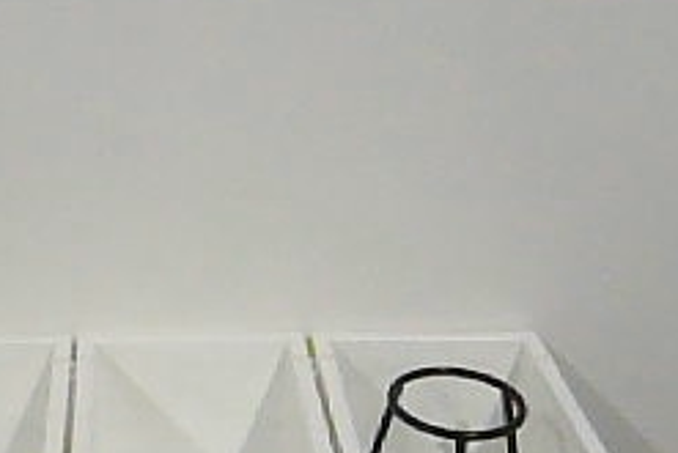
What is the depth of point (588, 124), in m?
0.865
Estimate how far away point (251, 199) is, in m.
0.876
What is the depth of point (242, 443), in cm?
93.4
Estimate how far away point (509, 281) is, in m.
0.901
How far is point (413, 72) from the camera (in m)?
0.842
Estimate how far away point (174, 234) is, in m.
0.888
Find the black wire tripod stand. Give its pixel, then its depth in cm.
(393, 410), 92.0 cm
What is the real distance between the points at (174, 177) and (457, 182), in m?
0.183
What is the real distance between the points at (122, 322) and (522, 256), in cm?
27.1
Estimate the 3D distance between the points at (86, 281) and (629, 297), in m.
0.369
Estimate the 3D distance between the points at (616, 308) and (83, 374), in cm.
36.5
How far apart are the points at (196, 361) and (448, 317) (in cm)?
17.4
